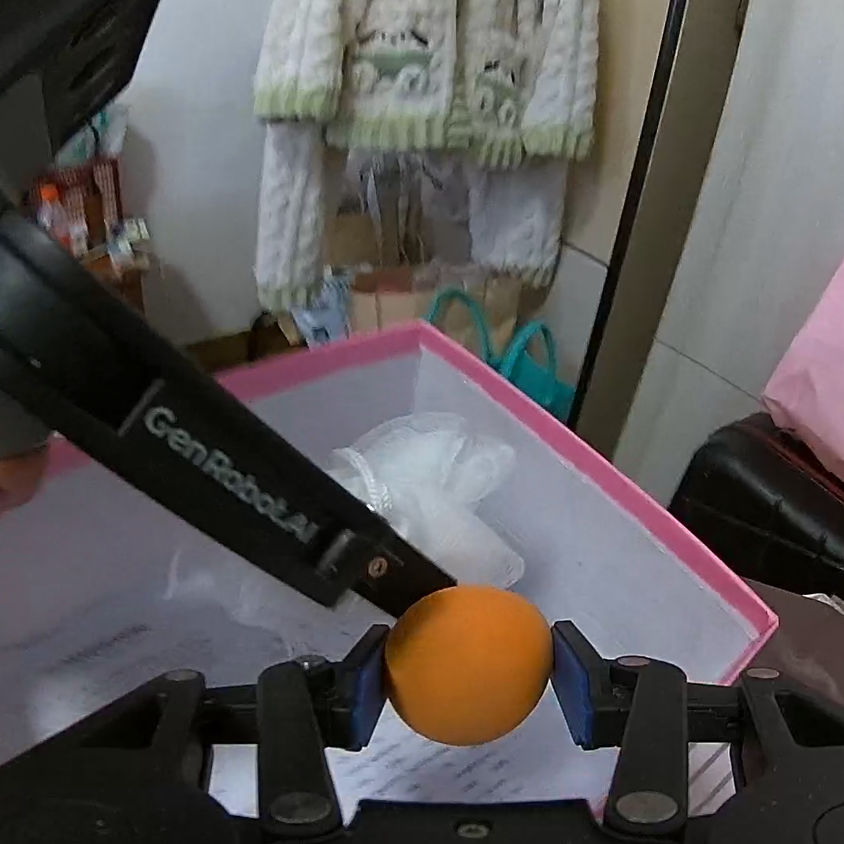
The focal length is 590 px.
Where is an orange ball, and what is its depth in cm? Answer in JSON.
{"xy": [470, 655], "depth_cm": 11.7}
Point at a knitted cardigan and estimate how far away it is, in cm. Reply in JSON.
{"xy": [470, 53], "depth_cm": 69.6}
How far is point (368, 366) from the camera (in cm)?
26.2
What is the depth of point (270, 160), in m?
0.755
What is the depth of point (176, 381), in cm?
7.0
